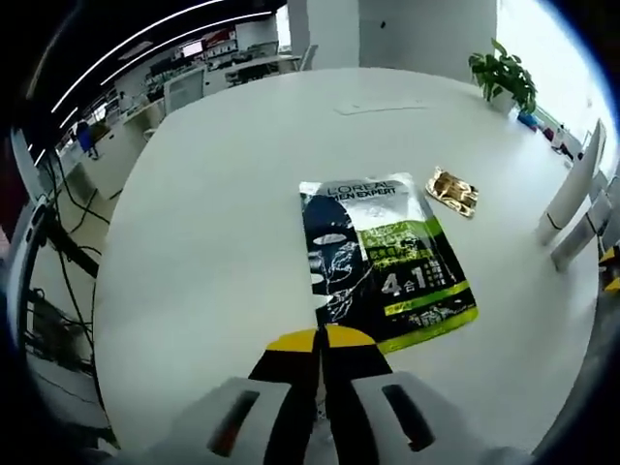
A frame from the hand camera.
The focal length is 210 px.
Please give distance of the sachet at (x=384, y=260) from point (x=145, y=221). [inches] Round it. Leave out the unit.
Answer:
11
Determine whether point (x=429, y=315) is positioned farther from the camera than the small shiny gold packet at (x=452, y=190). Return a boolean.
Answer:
false
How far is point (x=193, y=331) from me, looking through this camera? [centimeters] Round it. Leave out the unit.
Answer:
12
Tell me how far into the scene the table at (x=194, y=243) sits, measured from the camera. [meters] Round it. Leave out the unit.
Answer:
0.17
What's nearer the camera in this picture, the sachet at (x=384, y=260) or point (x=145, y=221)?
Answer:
sachet at (x=384, y=260)
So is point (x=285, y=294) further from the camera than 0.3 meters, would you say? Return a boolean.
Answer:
false
